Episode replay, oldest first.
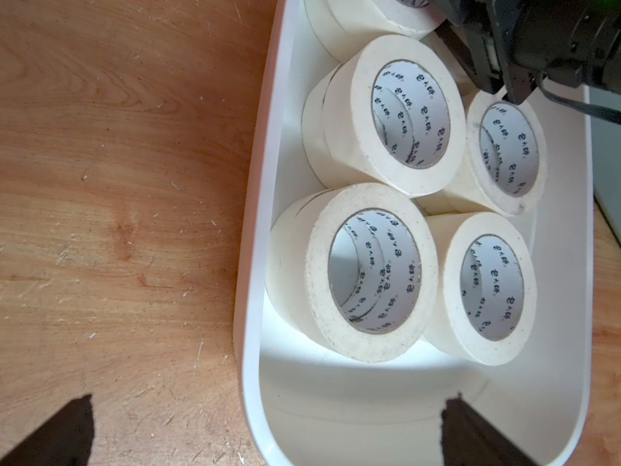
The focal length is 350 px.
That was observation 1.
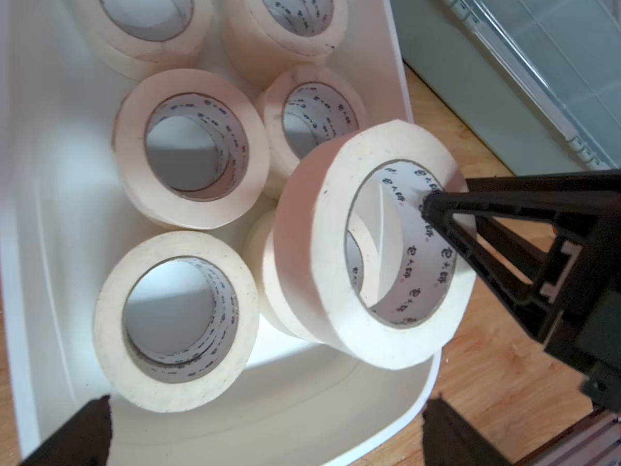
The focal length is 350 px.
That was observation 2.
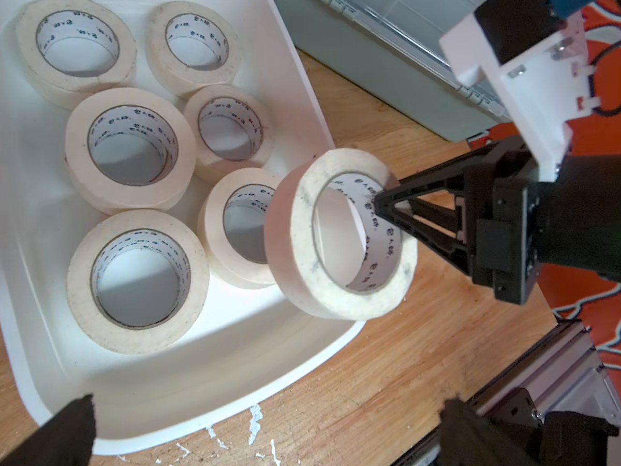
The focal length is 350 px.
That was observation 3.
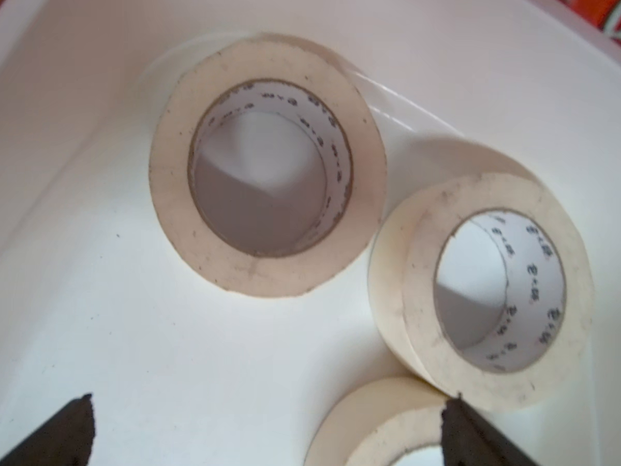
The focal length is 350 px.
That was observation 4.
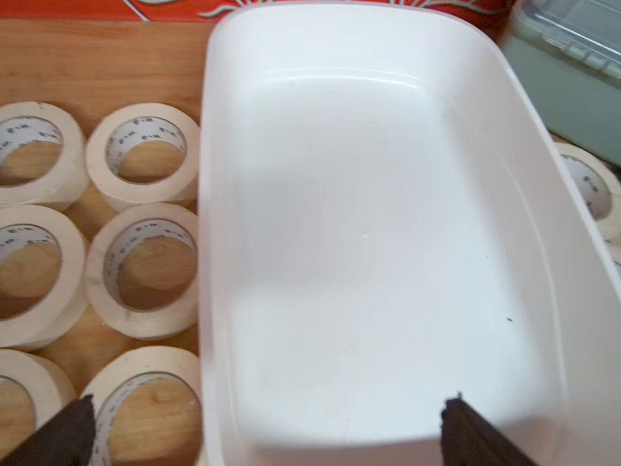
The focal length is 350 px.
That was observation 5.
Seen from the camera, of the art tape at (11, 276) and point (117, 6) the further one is point (117, 6).
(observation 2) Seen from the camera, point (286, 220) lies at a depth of 18.3 cm.
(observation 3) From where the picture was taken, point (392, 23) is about 46.0 cm away.
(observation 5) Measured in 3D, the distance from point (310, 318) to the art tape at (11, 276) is 28.1 cm.
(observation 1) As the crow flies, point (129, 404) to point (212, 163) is 17.1 cm.
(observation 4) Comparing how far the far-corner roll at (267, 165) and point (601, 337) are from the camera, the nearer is the far-corner roll at (267, 165).
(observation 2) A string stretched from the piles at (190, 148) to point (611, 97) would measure 44.4 cm.
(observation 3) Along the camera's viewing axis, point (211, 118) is 42.7 cm out.
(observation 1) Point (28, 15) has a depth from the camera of 20.2 cm.
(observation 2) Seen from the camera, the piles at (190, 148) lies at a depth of 31.9 cm.
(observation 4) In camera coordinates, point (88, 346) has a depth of 16.8 cm.
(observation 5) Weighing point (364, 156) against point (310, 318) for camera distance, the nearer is point (310, 318).
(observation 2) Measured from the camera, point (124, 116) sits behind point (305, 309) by 3.7 cm.
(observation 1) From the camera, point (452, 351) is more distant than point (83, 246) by 8.8 cm.
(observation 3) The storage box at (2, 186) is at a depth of 24.6 cm.
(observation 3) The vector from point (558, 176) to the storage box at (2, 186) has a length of 38.6 cm.
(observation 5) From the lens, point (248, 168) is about 38.6 cm away.
